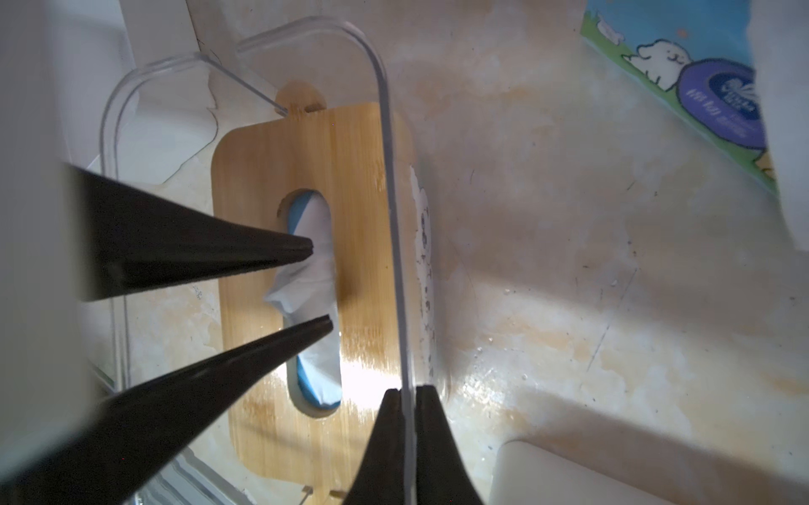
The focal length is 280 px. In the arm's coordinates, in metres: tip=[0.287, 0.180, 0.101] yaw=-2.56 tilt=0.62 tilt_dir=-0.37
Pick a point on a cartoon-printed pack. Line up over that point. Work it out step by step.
Cartoon-printed pack: at (678, 44)
Where the gripper would land: (464, 337)
Error right in the image ≈ 0.088 m
Error up in the image ≈ 0.119 m
Image right, in the arm's axes = (cos(yaw), sin(yaw)) = (cos(-2.56), sin(-2.56)) = (-0.836, -0.549)
Image up, in the arm's axes = (-sin(yaw), cos(yaw)) = (0.549, -0.836)
Move = error right × image right + error up × image up = 0.088 × (-0.836, -0.549) + 0.119 × (0.549, -0.836) = (-0.008, -0.148) m
Goal = tip + move = (0.287, 0.180) + (-0.008, -0.148) = (0.279, 0.032) m
Length of the move = √((-0.008)² + (-0.148)²) = 0.148 m
Lined up before the move (within 0.02 m)? 0.148 ≥ 0.02, so no
